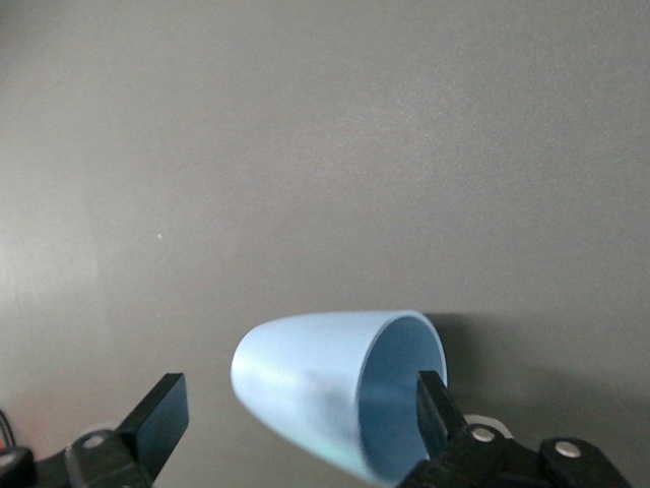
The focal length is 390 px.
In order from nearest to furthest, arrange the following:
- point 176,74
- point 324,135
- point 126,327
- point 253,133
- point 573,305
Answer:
point 573,305 < point 324,135 < point 253,133 < point 176,74 < point 126,327

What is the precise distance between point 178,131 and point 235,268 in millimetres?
132

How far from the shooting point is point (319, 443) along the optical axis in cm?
17.1

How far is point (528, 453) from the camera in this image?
0.104 metres

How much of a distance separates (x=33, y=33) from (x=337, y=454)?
62.3 centimetres

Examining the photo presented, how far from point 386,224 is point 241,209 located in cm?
12.3

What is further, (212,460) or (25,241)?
(25,241)

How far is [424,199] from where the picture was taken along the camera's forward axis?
0.212 m

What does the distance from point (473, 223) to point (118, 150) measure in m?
0.361

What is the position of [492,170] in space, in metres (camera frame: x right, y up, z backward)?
(0.079, 0.038, -0.190)

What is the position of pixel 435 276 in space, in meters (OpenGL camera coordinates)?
(0.058, -0.015, -0.212)

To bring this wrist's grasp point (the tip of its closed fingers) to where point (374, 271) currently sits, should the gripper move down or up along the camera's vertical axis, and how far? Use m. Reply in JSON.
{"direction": "up", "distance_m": 0.048}

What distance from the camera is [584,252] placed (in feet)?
0.560

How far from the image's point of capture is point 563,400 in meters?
0.181

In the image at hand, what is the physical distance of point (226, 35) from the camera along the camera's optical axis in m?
0.291

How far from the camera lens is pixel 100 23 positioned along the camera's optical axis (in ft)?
1.313

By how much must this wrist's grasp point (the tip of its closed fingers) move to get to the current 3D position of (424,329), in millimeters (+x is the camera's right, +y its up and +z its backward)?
(58, 22, -30)

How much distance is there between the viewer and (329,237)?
25.1 centimetres

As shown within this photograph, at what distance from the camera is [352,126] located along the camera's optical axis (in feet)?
0.769

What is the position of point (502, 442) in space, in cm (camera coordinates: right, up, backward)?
(4.5, -5.1, -10.2)

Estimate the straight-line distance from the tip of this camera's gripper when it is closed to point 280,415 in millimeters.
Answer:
32

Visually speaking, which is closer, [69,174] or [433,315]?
[433,315]

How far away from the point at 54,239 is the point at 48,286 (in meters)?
0.076

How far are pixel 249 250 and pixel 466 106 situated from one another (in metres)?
0.179

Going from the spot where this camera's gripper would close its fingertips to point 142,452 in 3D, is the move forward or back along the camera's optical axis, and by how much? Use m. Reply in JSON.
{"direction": "back", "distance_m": 0.048}

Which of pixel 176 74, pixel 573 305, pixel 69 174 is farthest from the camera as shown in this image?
pixel 69 174

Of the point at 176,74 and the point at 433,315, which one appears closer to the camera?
the point at 433,315
